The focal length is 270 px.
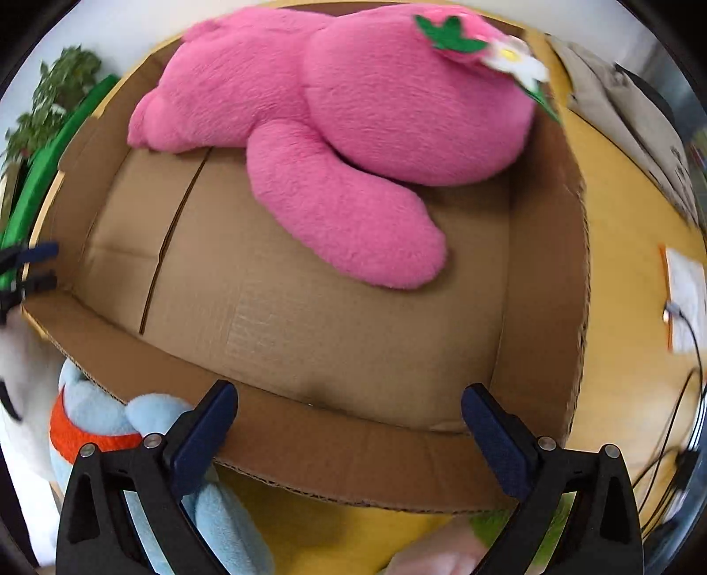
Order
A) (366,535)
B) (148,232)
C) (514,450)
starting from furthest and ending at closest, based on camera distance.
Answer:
(148,232) > (366,535) > (514,450)

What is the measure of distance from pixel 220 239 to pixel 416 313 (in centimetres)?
15.6

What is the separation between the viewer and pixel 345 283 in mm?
181

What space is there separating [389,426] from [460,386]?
2.09 inches

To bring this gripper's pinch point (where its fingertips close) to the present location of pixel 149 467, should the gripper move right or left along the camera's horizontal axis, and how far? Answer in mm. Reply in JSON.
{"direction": "left", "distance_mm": 56}

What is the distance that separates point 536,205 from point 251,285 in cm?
20.5

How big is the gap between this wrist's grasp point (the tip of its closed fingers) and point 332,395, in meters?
0.047

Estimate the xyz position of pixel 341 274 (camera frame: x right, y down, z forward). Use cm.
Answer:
(-0.6, -2.1, 18.2)

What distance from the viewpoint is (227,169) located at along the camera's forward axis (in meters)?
0.201

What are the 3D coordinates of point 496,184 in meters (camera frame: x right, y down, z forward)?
(0.119, -0.099, 0.183)

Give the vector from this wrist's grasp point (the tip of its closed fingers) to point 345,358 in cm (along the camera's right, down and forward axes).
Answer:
(-0.4, -0.3, 4.3)

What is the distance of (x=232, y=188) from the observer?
7.75 inches

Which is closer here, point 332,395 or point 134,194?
point 332,395

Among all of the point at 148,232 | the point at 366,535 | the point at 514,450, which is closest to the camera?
the point at 514,450

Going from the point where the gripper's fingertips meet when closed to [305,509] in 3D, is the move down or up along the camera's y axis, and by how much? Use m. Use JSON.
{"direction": "down", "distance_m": 0.109}

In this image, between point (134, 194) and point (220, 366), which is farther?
point (134, 194)

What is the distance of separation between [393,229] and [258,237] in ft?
0.327

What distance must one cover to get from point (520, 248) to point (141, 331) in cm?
30.5

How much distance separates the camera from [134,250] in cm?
19.3

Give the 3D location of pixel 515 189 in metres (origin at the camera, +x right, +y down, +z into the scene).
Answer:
(0.130, -0.092, 0.173)

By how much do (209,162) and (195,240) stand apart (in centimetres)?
8.2

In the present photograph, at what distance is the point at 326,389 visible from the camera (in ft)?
0.557

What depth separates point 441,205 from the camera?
0.185m

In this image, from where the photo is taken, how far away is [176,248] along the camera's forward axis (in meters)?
0.191

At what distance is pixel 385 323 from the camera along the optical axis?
0.174 m

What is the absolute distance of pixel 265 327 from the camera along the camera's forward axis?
0.585 feet

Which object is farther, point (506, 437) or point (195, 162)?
point (195, 162)
